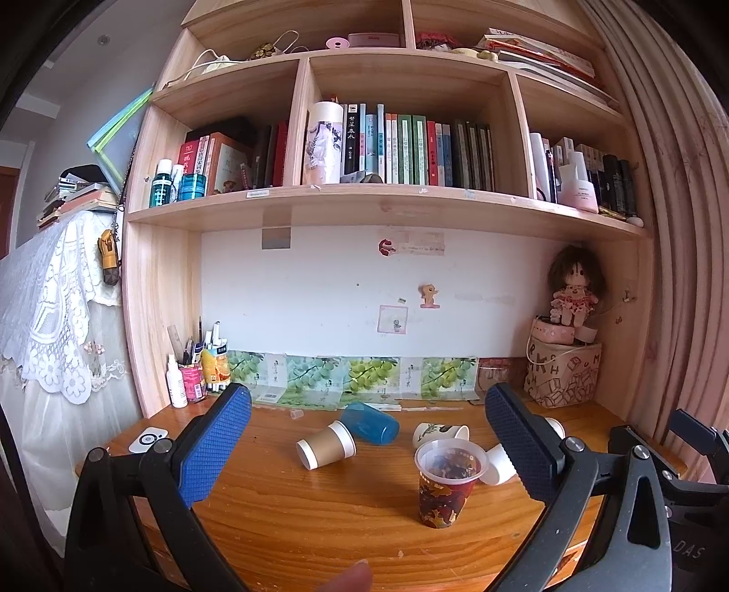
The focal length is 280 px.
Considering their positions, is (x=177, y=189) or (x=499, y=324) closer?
(x=177, y=189)

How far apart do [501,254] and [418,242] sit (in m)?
0.23

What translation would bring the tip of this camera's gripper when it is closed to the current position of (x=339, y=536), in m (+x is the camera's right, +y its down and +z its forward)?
(-0.032, 0.261, 0.134)

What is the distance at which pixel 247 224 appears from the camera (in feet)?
2.05

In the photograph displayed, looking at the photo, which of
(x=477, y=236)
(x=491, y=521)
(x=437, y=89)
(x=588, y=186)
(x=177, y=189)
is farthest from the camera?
(x=477, y=236)

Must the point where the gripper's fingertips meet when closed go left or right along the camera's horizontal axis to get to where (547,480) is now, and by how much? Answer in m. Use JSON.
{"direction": "right", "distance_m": 0.052}

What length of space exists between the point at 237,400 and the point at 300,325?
63.1 centimetres

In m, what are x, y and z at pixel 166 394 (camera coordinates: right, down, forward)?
(-0.496, 0.223, 0.542)

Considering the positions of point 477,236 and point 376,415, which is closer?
point 376,415

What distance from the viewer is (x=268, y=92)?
1.482 ft

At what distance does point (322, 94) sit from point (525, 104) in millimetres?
452

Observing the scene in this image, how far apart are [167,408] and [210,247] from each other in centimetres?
45.8

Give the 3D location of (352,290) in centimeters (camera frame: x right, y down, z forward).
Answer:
(-3.2, -3.5, 70.3)

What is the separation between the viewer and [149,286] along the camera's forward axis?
49.9 centimetres

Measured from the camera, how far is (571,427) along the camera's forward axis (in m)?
0.46

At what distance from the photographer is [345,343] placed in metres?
0.72

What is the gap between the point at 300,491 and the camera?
1.144 feet

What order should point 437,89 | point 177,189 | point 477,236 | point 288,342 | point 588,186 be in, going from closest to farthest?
point 588,186 < point 437,89 < point 177,189 < point 477,236 < point 288,342

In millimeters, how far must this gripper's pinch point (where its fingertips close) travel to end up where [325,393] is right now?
630

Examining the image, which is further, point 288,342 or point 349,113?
point 288,342

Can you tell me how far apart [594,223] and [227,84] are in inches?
30.65

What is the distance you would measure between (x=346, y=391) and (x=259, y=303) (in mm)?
336

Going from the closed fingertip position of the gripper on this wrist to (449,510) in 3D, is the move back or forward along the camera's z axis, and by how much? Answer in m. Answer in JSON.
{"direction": "forward", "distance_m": 0.131}

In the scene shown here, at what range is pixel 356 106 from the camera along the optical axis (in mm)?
490

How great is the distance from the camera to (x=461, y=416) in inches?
23.05

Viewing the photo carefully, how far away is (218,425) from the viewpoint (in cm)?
8.4

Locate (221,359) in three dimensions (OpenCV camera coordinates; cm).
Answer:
(-37.9, 14.4, 65.8)
